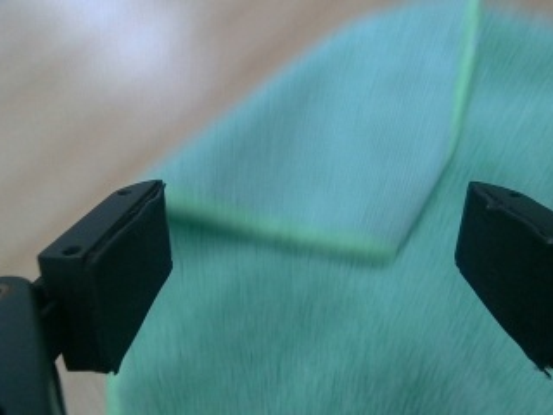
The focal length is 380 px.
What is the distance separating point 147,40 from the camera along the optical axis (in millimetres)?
225

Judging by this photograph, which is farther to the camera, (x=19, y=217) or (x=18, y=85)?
(x=18, y=85)

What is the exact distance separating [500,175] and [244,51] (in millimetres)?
148

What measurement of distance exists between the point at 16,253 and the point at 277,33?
6.95 inches

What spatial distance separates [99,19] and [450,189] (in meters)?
0.231

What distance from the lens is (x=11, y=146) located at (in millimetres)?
206

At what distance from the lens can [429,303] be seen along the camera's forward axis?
0.467ft

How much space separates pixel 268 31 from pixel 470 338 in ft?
0.611

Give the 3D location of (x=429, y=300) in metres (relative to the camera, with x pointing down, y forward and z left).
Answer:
(0.036, 0.143, -0.059)

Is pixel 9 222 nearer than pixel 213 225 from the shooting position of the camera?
No

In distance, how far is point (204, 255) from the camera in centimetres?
16.1

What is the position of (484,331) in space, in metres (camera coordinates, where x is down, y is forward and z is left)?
(0.046, 0.137, -0.078)

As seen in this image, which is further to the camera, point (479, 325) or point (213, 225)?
point (213, 225)

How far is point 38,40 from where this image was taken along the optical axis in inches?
9.36

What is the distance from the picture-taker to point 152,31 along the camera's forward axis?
228mm

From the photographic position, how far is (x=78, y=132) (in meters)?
0.204

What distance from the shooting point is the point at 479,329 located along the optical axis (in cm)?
13.7
